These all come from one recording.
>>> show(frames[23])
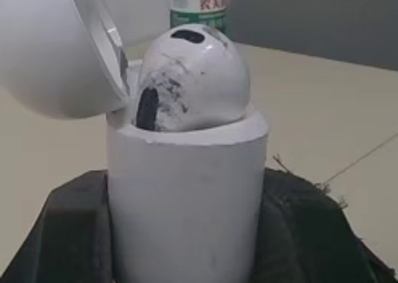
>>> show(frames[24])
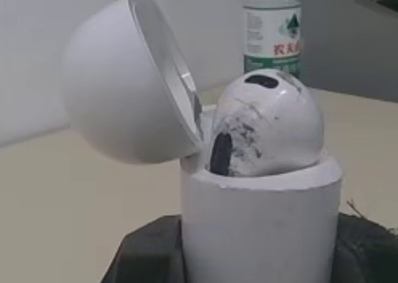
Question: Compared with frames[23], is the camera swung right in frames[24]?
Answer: no

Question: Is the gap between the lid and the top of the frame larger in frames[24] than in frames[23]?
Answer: yes

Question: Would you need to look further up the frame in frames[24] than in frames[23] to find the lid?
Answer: no

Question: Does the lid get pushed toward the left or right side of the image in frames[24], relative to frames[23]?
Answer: right

